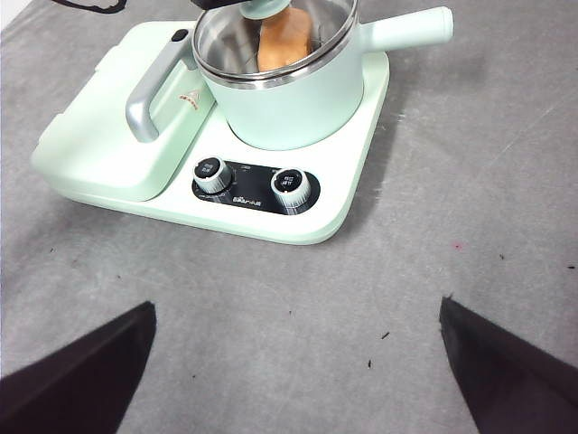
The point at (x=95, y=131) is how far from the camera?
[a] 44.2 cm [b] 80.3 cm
[a]
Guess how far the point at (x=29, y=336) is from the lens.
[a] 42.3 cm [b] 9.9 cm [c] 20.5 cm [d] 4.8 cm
[a]
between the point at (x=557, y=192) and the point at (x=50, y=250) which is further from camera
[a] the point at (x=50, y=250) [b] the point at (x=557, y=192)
[a]
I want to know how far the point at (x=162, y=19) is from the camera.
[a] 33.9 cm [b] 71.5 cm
[b]
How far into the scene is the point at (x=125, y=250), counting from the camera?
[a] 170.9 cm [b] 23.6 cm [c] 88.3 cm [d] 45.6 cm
[d]
